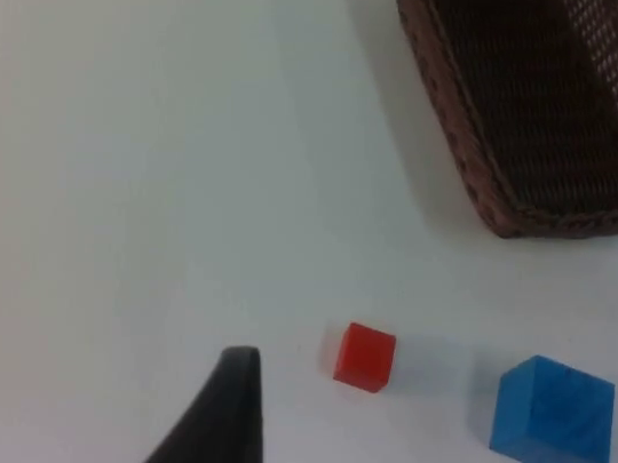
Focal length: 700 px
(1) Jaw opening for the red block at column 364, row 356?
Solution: About 1.3in.
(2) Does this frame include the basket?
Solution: Yes.
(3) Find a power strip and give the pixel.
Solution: I can't find the power strip in this picture.
